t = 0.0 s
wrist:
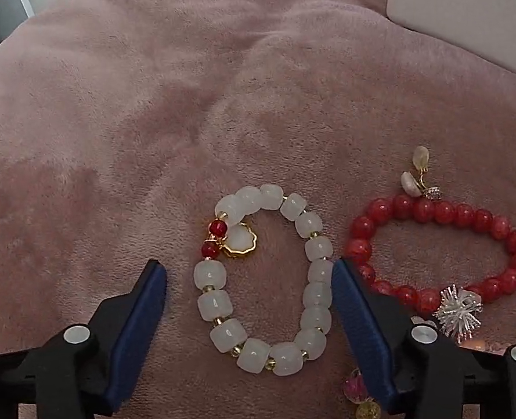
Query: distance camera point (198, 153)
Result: 6.1 inches
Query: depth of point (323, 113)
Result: 6.5 inches
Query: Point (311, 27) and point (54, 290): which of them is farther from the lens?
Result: Point (311, 27)
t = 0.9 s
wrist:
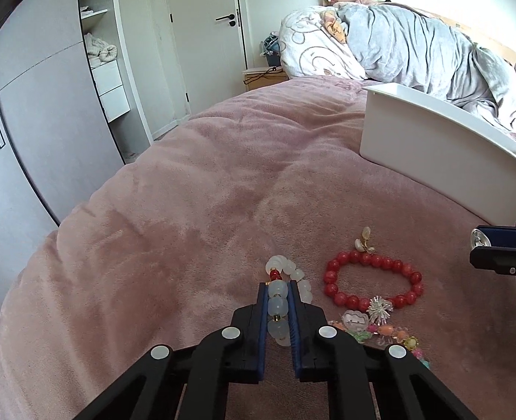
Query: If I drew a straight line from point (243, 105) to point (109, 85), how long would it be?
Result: 51.6 inches
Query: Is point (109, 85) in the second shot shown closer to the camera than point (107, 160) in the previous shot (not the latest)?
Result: No
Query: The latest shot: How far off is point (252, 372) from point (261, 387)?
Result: 2.4 inches
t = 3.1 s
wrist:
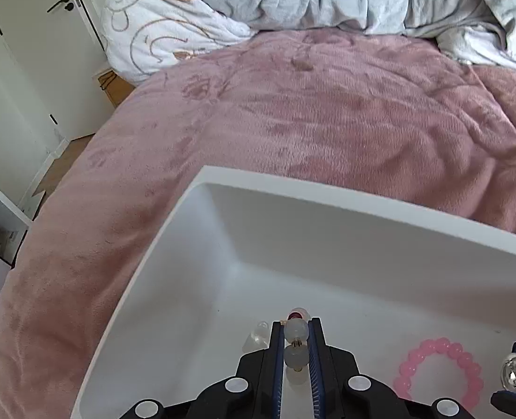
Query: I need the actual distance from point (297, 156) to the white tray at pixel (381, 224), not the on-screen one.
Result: 7.6 inches
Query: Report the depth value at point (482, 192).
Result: 9.5 inches
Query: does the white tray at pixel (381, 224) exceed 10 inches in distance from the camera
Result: No
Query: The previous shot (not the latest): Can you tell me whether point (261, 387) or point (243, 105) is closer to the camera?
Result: Point (261, 387)
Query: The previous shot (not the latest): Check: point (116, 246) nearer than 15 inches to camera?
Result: Yes
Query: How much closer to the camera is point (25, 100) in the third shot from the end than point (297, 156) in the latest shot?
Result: 6.0 inches
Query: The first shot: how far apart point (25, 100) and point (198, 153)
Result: 4.6 inches
